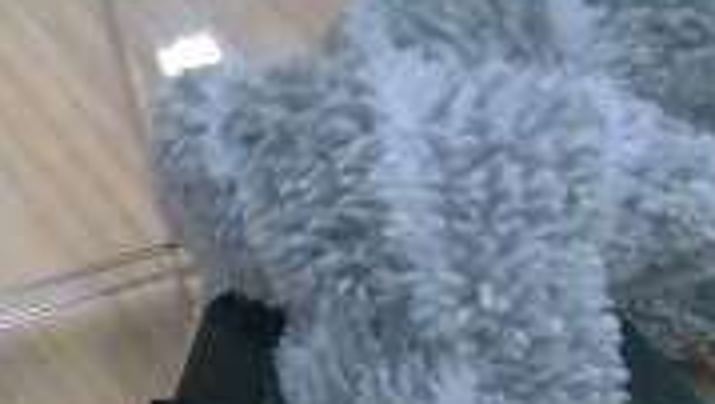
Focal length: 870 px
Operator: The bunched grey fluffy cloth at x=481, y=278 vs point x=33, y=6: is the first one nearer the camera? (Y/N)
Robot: Y
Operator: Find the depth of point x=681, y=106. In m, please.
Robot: 0.091 m
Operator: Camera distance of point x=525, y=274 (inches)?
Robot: 3.1 in
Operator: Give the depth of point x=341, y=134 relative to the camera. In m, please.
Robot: 0.082 m
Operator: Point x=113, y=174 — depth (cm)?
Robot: 14.4 cm
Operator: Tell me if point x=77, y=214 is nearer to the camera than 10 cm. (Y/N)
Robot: N
